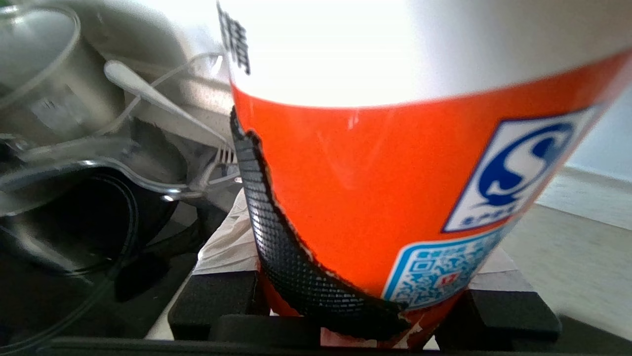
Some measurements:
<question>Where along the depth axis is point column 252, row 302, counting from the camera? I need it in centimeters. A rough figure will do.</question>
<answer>8 centimeters, roughly.</answer>
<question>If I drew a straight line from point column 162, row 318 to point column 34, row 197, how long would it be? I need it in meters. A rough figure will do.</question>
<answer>Around 0.21 meters, point to point.</answer>
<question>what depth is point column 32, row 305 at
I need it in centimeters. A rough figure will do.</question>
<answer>Looks like 29 centimeters.</answer>
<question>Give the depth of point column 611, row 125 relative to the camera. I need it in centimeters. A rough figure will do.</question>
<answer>About 24 centimeters.</answer>
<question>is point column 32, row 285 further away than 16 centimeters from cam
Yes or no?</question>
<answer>yes</answer>
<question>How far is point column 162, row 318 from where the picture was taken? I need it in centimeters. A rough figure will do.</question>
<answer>About 28 centimeters from the camera.</answer>
